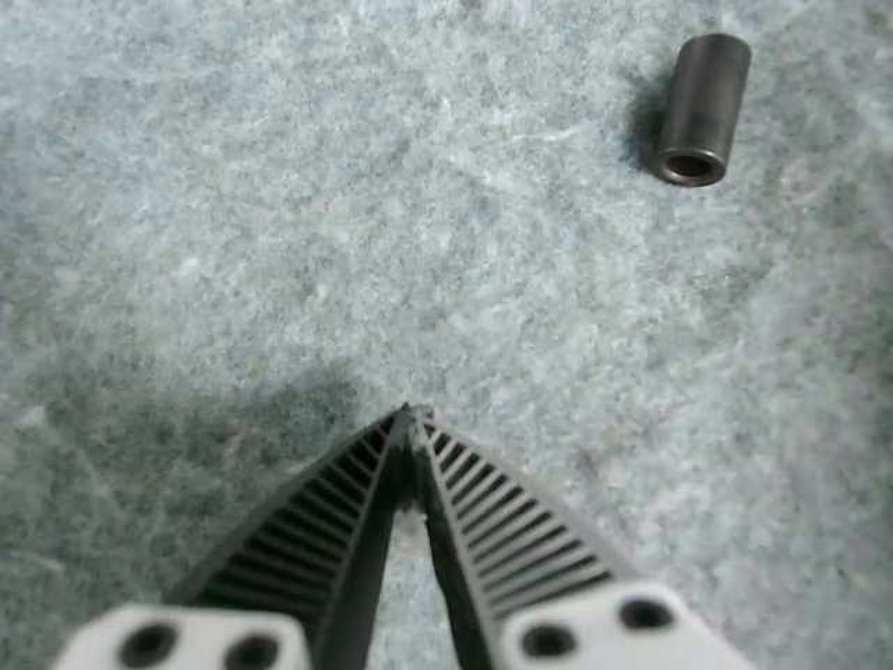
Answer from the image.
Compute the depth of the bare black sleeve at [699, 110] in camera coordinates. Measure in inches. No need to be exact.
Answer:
That's 6 in.
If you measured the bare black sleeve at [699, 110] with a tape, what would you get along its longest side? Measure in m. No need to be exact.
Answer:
Around 0.04 m long.
